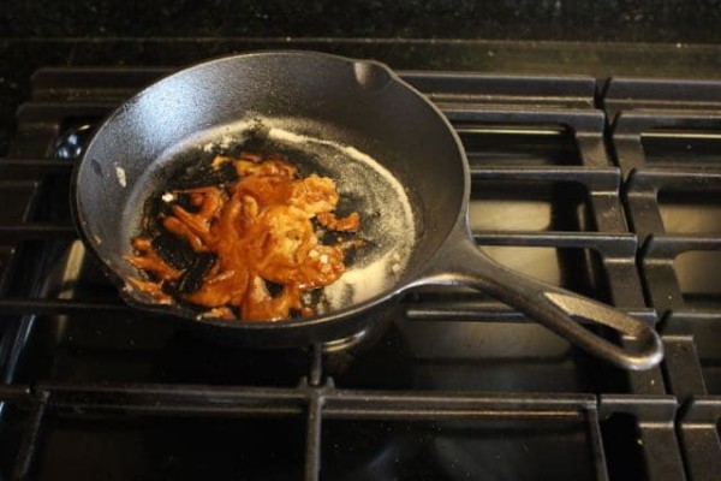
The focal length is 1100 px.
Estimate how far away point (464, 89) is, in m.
0.766
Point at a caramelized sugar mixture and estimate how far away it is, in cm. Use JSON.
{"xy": [252, 241], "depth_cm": 70.0}
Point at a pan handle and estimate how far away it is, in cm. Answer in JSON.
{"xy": [546, 303], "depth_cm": 58.6}
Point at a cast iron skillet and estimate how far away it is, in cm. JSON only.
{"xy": [335, 119], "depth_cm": 77.3}
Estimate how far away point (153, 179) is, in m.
0.747
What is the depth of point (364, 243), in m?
0.715
